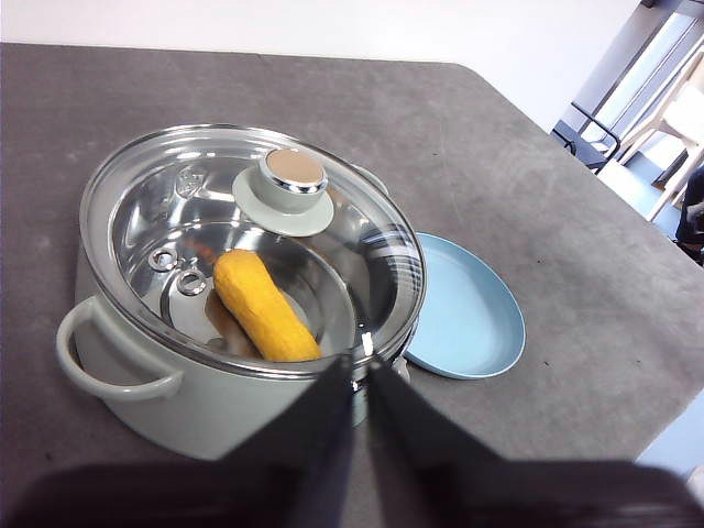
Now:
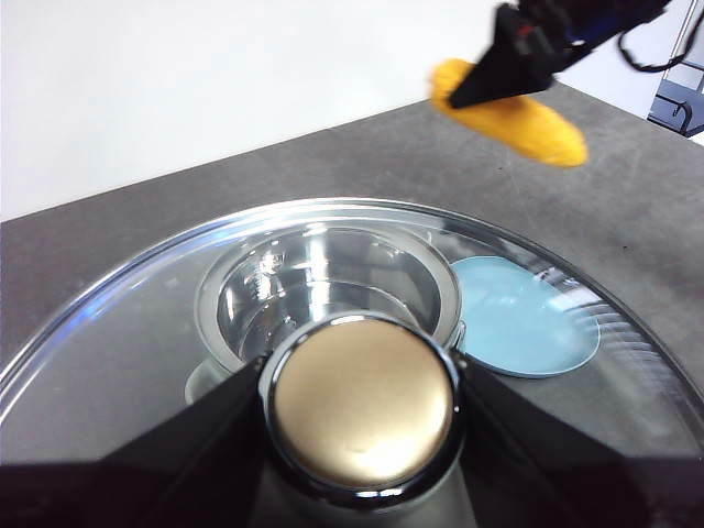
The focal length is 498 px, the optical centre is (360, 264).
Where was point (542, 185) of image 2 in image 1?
[471, 182]
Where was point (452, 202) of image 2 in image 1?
[385, 175]
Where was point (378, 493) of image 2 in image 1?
moved
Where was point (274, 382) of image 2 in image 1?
moved
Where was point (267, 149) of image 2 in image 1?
[182, 54]
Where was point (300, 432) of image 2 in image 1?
moved
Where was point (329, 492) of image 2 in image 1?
moved
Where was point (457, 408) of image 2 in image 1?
on the gripper
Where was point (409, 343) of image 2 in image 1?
moved
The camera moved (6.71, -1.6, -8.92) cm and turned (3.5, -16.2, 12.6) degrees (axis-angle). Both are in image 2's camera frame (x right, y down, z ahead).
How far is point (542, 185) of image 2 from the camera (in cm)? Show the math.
Match in image 1: (471, 182)
Lens distortion: small
With the camera's turn undone = (471, 182) rotated by (-3.5, 16.2, -12.6) degrees = (610, 165)
Parallax in x = 610 - 542 = 68 px
Pixels from centre = 610 - 360 = 250 px
Depth = (focal length × move right - pixels from centre × move ahead) / parallax = (498 × 6.71 - 250 × (-8.92)) / 68 = (3341.58 - (-2230)) / 68 = 5571.58 / 68 = 81.9 cm
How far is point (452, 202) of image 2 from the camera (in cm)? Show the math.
Match in image 1: (385, 175)
Lens distortion: small
With the camera's turn undone = (385, 175) rotated by (-3.5, 16.2, -12.6) degrees = (512, 183)
Parallax in x = 512 - 452 = 60 px
Pixels from centre = 512 - 360 = 152 px
Depth = (focal length × move right - pixels from centre × move ahead) / parallax = (498 × 6.71 - 152 × (-8.92)) / 60 = (3341.58 - (-1355.84)) / 60 = 4697.42 / 60 = 78.3 cm
